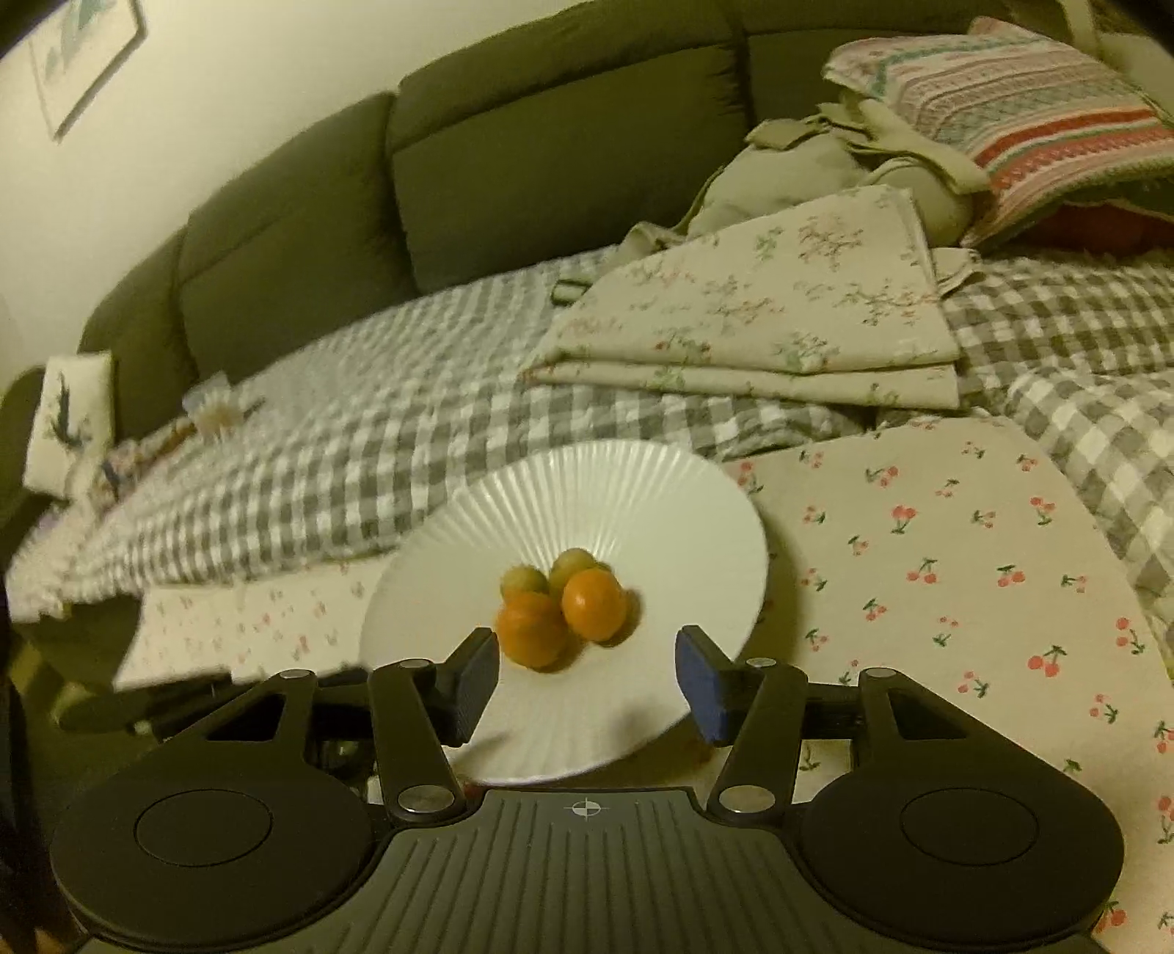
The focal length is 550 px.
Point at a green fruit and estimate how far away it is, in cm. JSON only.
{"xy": [519, 577], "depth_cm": 28.2}
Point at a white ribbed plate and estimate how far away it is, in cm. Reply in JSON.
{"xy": [654, 511], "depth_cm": 29.4}
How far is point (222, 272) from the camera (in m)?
0.837
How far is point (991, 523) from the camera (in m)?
0.211
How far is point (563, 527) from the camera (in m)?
0.320
